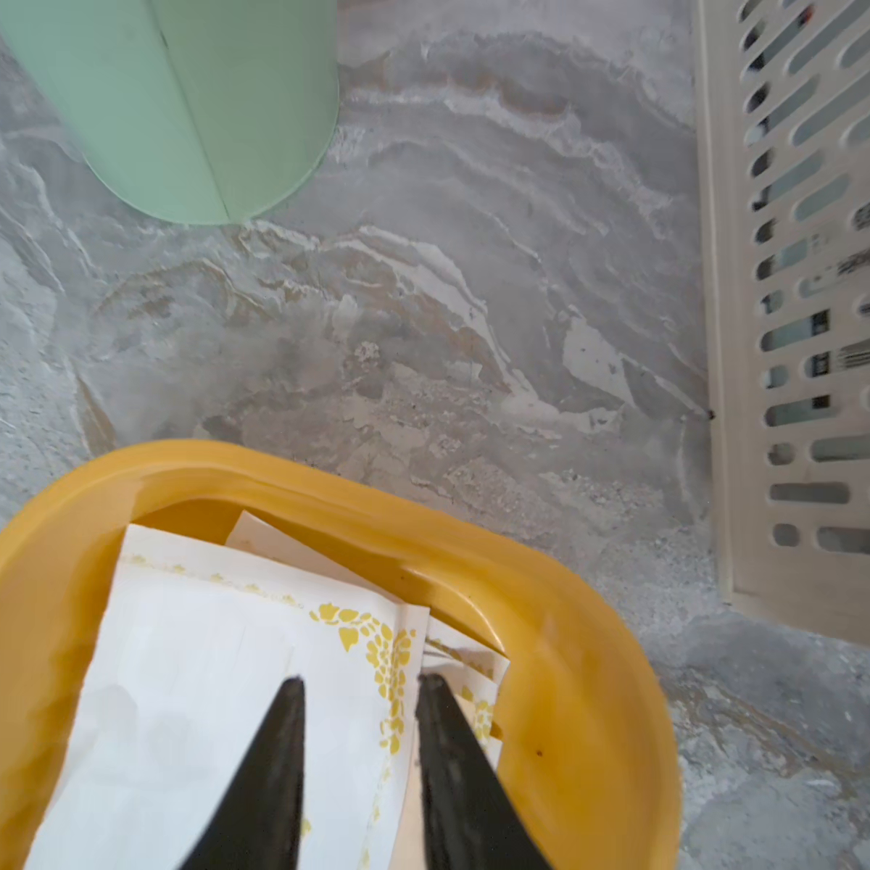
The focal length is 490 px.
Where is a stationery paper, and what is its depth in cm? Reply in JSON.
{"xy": [218, 620], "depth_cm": 14.2}
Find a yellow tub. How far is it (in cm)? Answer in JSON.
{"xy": [20, 636], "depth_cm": 11.8}
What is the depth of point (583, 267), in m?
0.194
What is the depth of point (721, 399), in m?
0.185
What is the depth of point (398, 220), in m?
0.194
